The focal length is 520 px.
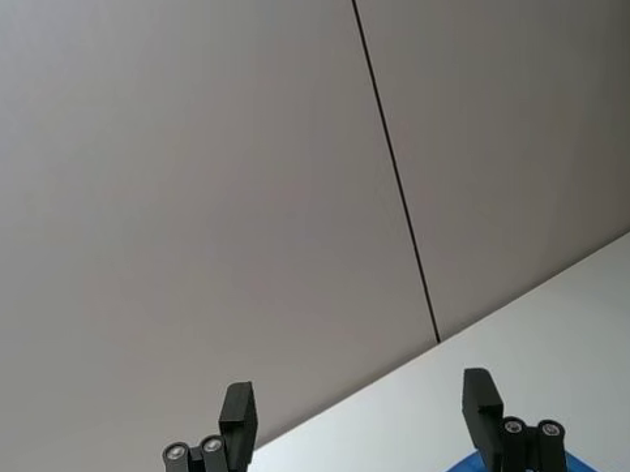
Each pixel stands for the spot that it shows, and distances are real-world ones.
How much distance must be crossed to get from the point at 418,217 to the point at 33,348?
39.0 cm

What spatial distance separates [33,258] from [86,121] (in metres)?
0.119

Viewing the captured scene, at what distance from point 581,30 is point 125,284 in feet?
1.965

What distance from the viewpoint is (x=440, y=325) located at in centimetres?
61.2

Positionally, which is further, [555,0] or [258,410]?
[555,0]

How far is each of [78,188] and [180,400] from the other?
0.715 ft

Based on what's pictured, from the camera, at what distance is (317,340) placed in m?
0.546

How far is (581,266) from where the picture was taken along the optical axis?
0.669 m

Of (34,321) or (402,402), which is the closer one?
(34,321)

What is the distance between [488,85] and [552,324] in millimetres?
281

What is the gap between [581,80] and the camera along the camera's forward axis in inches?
24.78

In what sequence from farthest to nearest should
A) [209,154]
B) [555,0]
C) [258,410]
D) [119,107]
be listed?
1. [555,0]
2. [258,410]
3. [209,154]
4. [119,107]

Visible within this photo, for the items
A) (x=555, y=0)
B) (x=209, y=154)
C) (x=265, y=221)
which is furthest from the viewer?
(x=555, y=0)

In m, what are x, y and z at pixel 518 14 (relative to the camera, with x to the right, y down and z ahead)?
(0.234, -0.254, 0.572)

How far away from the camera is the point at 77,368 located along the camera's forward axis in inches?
17.81

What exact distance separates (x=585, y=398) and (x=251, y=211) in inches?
13.84

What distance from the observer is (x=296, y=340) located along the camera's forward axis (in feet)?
1.759

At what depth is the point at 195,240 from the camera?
474mm

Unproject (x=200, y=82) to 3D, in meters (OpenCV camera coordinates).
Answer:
(-0.100, -0.134, 0.449)

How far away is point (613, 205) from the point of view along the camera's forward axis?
699mm

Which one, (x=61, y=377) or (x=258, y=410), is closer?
(x=61, y=377)

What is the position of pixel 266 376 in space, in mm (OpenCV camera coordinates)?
(-49, 142, 529)

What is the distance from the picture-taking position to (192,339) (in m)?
0.490
